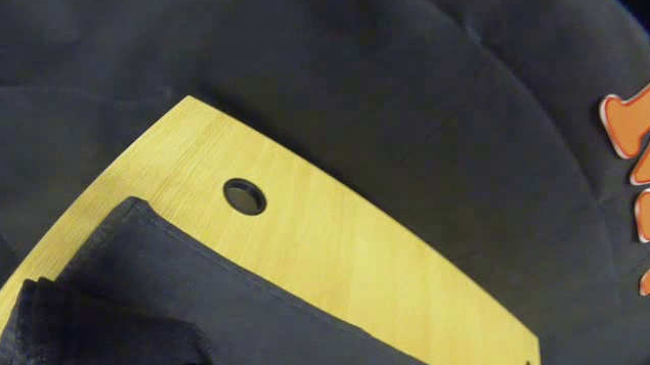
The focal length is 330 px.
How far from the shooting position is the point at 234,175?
1.333 feet

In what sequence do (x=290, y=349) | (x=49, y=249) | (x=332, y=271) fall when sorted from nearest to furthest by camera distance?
(x=49, y=249) → (x=290, y=349) → (x=332, y=271)

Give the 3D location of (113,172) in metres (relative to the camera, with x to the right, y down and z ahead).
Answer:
(-0.218, -0.020, 0.293)

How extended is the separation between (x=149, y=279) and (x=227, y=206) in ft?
0.485

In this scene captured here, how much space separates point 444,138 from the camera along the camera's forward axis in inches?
17.01

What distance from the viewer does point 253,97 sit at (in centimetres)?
44.9

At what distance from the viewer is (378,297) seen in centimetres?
42.1

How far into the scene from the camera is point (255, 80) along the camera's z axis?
0.424 m

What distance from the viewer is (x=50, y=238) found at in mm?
197

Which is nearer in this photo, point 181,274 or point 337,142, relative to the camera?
point 181,274

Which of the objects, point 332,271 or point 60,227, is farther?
point 332,271

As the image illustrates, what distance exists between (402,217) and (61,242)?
520 millimetres

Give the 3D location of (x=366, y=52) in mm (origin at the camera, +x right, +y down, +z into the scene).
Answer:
(60, -177, 367)

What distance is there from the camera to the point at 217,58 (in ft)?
1.323

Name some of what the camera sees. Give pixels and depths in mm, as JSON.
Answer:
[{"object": "long leg", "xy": [289, 335], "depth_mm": 281}]

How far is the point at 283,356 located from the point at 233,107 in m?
0.386

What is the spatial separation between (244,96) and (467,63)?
0.306m

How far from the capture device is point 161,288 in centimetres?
23.1
